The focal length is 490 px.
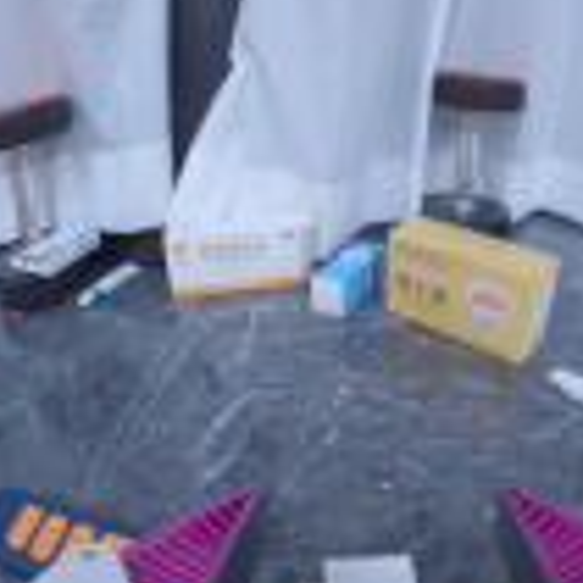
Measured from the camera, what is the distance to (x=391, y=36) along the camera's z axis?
0.551m

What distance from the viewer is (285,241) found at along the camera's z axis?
1.968 ft

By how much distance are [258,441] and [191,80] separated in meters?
0.437

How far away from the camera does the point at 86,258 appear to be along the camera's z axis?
0.627 meters

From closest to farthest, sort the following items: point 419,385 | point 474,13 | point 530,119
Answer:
point 419,385
point 474,13
point 530,119

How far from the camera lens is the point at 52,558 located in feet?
0.800

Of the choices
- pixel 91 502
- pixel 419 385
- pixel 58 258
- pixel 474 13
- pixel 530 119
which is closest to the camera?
pixel 91 502

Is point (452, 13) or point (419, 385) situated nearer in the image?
point (419, 385)

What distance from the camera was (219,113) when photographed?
57.8 cm

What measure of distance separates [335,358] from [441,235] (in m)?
0.169

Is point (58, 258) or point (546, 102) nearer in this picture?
point (58, 258)

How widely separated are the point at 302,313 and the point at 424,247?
160mm

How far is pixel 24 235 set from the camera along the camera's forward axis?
0.613 metres

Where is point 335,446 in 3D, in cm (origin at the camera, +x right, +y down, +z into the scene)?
(3.3, 12.3, 37.3)

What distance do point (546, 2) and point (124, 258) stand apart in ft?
2.477

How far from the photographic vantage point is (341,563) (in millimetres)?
251

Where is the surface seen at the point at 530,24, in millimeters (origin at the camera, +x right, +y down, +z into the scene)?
(347, -423, 603)

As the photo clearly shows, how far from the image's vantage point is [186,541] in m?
0.117

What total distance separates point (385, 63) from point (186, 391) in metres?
0.459

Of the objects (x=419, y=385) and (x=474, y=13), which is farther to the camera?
(x=474, y=13)

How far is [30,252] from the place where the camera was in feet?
1.907

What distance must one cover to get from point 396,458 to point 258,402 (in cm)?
13.5

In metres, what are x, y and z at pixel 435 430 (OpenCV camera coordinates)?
(0.118, 0.116, 0.381)
